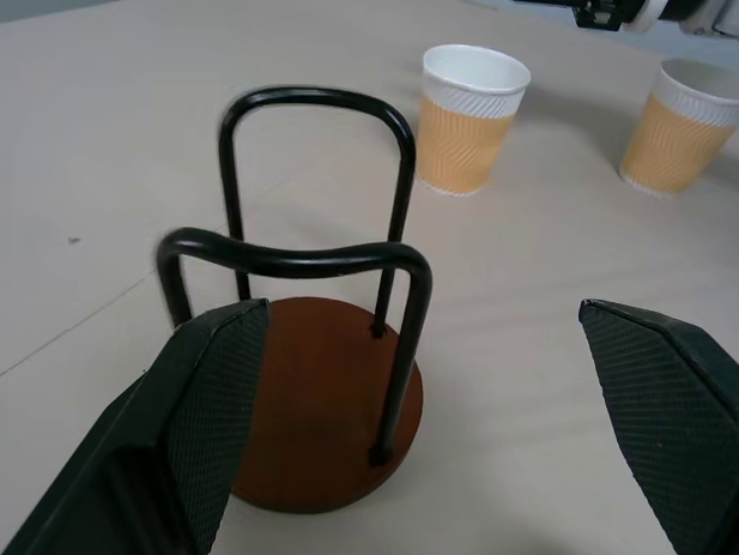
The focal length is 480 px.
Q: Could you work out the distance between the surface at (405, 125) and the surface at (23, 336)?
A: about 8.7 in
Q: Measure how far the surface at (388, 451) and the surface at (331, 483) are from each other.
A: about 1.0 in
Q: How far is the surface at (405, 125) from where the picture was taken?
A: about 6.1 in
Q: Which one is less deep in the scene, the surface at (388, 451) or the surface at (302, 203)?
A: the surface at (388, 451)
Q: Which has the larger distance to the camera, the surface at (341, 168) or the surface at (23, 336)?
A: the surface at (341, 168)
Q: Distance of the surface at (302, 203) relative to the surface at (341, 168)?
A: about 2.1 in
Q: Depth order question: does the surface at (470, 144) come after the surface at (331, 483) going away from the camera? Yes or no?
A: yes
